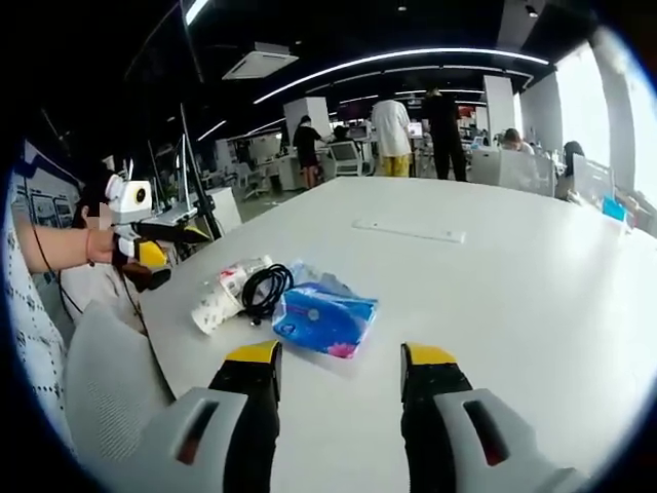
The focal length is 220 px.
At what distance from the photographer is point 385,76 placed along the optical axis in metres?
4.11

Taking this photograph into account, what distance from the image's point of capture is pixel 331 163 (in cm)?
356.6

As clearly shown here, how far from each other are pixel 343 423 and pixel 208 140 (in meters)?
6.63

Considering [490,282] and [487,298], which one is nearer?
[487,298]

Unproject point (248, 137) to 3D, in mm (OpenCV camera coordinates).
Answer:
(-2461, -3122, 5063)

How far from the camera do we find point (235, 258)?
0.56 m

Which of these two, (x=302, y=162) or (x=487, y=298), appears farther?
(x=302, y=162)

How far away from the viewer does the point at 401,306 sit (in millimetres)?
321

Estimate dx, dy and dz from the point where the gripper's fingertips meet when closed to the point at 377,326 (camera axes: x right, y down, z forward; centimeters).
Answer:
(4.6, 5.5, 17.0)

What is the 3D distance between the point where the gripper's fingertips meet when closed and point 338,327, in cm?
14.4

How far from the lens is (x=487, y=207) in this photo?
1.926 feet

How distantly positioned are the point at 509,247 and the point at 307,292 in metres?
0.46

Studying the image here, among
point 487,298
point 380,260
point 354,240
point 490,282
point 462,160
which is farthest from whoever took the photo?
point 462,160

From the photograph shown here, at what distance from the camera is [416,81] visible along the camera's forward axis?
394.3 cm

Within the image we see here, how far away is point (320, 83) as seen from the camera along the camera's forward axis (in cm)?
442.9

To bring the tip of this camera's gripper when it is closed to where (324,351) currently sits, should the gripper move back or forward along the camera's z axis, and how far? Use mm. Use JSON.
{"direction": "forward", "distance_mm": 115}

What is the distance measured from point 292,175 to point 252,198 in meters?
1.09

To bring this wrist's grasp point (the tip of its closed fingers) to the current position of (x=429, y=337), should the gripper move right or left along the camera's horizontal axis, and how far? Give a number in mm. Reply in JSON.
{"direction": "right", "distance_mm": 114}

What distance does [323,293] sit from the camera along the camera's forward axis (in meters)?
0.35

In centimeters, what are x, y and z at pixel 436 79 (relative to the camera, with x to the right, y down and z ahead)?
(247.7, -426.1, 374.4)

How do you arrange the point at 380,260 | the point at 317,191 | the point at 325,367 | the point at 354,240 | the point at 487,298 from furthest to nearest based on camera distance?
1. the point at 317,191
2. the point at 354,240
3. the point at 380,260
4. the point at 487,298
5. the point at 325,367

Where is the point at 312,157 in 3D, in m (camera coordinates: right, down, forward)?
(-0.449, -1.643, 3.608)

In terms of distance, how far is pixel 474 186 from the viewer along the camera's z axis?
799 millimetres

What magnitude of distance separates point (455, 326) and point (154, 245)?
1.376 ft

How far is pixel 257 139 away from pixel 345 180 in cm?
506.0

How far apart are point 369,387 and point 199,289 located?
1.470 ft

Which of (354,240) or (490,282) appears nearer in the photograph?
(490,282)
